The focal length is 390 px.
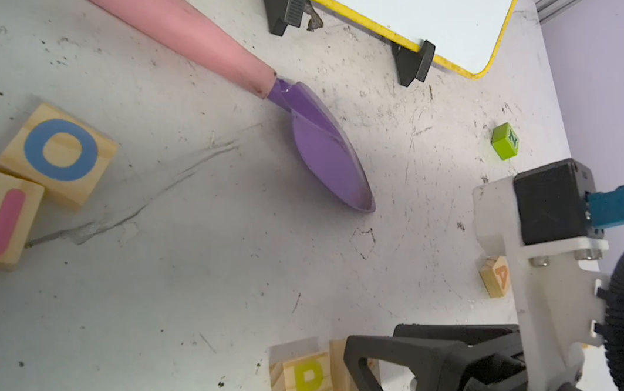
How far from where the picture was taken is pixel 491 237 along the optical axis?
163 mm

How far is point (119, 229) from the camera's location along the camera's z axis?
19.3 cm

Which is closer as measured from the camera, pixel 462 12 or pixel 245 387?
pixel 245 387

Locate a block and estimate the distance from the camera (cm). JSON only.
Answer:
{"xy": [496, 277], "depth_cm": 36.0}

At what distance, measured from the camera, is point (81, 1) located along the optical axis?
0.216 m

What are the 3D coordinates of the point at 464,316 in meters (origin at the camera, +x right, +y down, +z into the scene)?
(0.138, 0.103, 0.335)

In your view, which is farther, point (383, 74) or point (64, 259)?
point (383, 74)

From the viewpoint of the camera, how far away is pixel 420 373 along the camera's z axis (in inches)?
6.44

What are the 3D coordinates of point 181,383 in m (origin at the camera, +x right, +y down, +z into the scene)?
(-0.059, 0.082, 0.188)

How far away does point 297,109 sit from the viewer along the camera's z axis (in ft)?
0.799

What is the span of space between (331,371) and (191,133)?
15.0 centimetres

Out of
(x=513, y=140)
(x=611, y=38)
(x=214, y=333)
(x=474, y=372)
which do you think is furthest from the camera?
(x=611, y=38)

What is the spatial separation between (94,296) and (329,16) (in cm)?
25.3

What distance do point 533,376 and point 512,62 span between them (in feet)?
1.813

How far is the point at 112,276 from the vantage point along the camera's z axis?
0.186 meters

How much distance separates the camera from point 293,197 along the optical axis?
0.841ft

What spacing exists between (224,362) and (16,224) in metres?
0.101

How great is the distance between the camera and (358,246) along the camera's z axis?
0.279 meters
